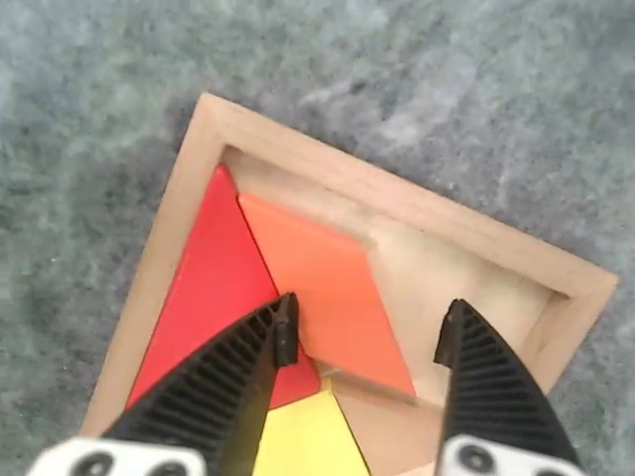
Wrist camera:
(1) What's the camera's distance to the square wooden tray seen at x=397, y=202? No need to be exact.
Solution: 120 mm
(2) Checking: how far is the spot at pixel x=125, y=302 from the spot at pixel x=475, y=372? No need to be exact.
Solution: 97 mm
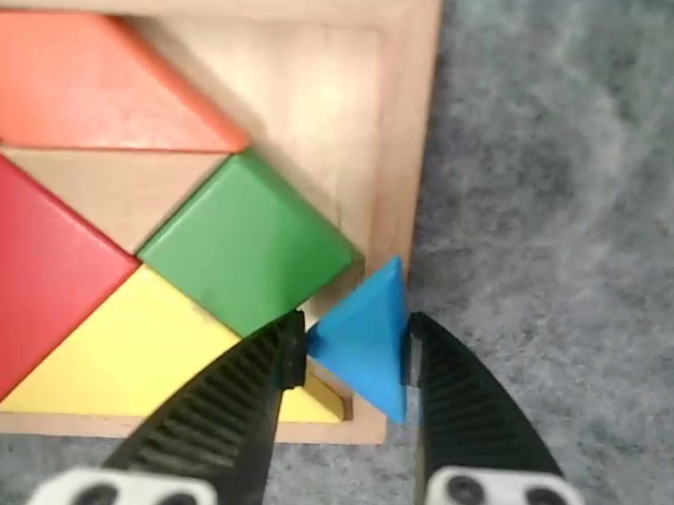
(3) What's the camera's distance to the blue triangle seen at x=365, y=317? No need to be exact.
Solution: 111 mm
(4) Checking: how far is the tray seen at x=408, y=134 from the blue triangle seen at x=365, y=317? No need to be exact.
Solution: 42 mm
